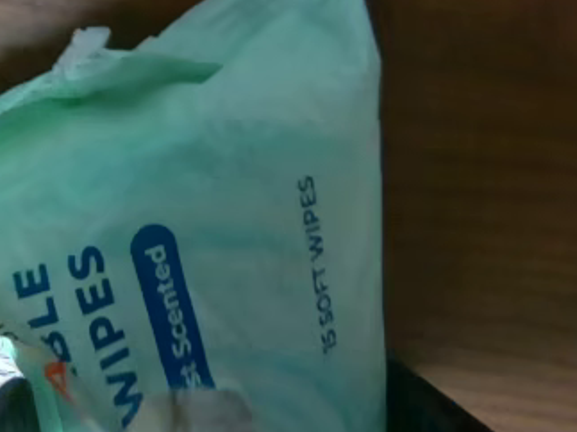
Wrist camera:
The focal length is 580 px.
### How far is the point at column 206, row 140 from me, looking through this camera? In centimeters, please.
7.2cm from the camera.

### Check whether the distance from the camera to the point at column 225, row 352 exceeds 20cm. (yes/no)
no

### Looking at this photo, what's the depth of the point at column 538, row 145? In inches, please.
I'd estimate 3.7in.

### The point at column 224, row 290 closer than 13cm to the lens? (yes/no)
yes

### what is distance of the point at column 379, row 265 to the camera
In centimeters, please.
It's 8.5cm away.

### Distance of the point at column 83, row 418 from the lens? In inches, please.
Looks like 2.9in.

